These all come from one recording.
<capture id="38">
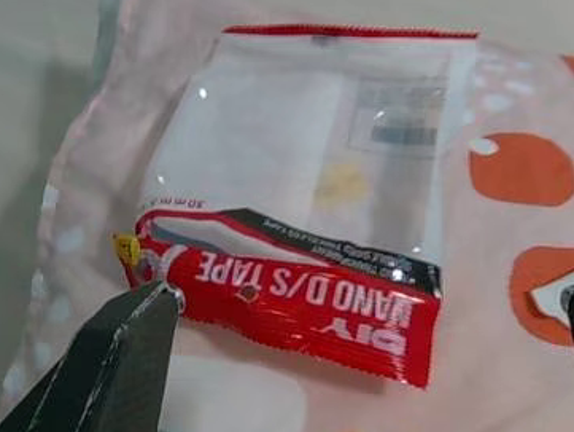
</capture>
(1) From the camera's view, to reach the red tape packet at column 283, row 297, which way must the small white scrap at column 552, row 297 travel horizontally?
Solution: left
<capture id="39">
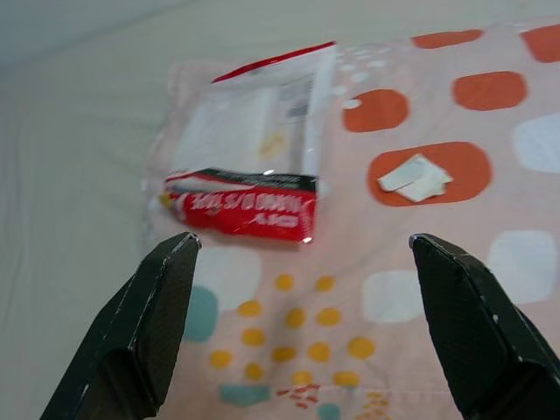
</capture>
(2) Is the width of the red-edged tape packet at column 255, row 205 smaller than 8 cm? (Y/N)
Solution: Y
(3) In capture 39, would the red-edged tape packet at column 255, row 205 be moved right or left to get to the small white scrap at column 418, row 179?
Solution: right
